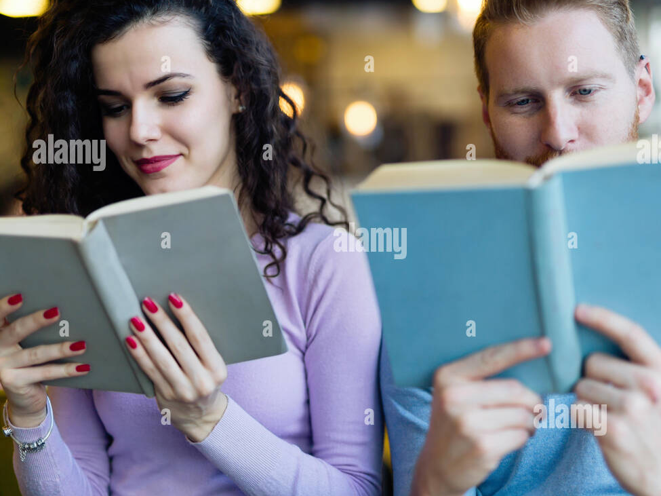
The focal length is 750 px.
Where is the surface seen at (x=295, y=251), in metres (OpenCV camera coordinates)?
(-0.06, 0.01, 1.28)

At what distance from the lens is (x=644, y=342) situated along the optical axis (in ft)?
2.36

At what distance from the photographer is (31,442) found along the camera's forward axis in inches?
45.2

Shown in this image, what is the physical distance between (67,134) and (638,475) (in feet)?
3.67

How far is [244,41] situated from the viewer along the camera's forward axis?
1346 mm

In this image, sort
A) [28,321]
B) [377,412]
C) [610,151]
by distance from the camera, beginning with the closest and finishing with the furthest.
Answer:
[610,151] → [28,321] → [377,412]

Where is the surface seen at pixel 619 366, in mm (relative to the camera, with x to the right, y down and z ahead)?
(286, 117, 726)

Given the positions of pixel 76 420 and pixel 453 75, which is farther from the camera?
pixel 453 75

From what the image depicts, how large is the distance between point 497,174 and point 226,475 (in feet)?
2.23

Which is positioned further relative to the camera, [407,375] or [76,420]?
[76,420]

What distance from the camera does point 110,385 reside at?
103cm

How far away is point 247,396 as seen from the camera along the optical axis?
1.19m

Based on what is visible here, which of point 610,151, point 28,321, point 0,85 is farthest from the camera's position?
point 0,85

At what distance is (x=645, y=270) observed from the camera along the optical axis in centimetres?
73

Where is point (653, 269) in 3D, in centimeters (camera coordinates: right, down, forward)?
(32, 2, 73)

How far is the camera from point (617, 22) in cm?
109

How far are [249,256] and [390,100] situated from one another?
4856 mm

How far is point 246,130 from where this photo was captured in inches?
53.6

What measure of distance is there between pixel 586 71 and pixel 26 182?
1092mm

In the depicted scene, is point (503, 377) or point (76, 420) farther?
point (76, 420)

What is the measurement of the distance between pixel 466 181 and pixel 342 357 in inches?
20.2

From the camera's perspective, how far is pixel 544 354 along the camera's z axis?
0.74 metres

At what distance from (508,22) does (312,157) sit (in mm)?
568
